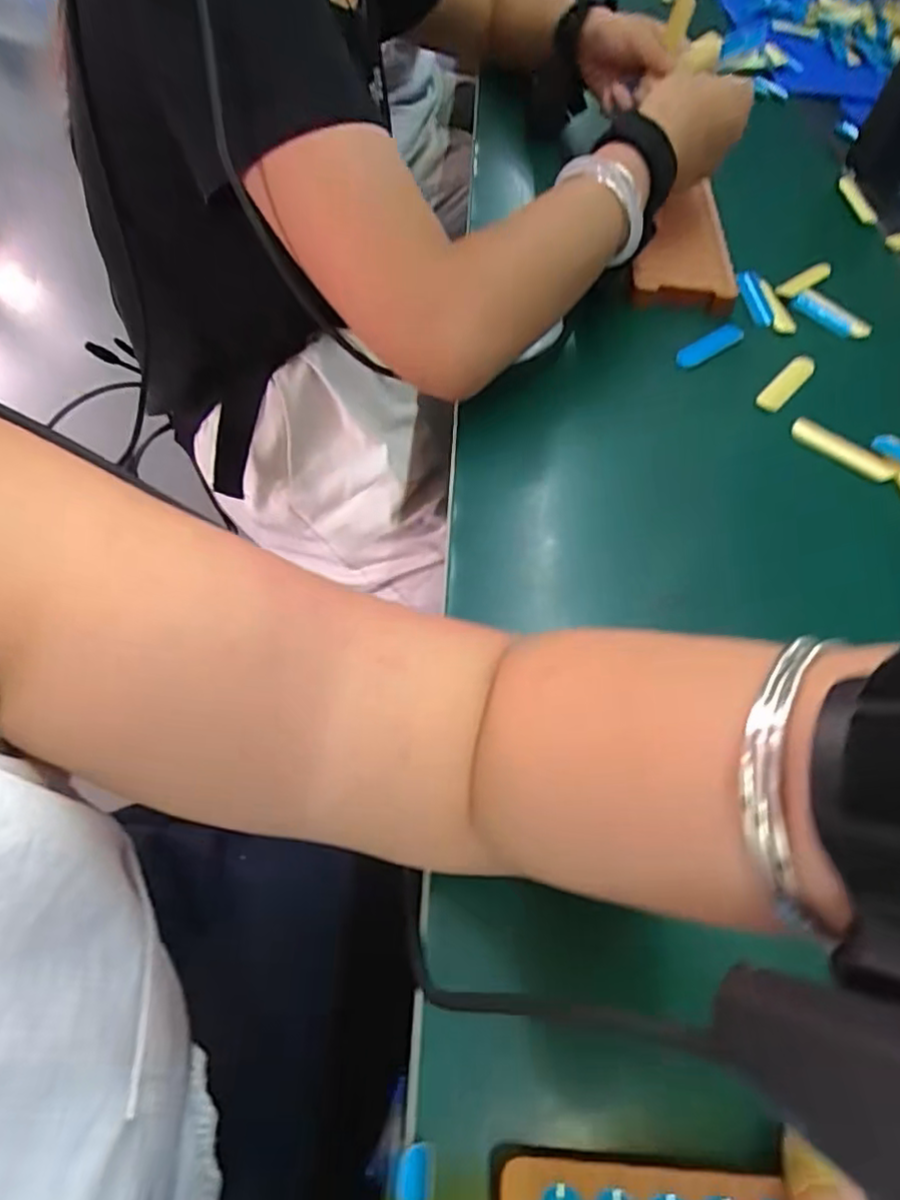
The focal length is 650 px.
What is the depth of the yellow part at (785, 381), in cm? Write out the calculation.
Opposite edges: (811, 357), (760, 409)
True span ≈ 4.7 cm
Apparent span = √((811 − 760)² + (409 − 357)²) = 73 px
Depth = focal length × true span ÷ apparent span = 650 × 4.7 ÷ 73 = 41.8 cm
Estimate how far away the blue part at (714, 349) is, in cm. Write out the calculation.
Opposite edges: (676, 366), (741, 329)
True span ≈ 5.1 cm
Apparent span = √((741 − 676)² + (366 − 329)²) = 75 px
Depth = focal length × true span ÷ apparent span = 650 × 5.1 ÷ 75 = 44.2 cm
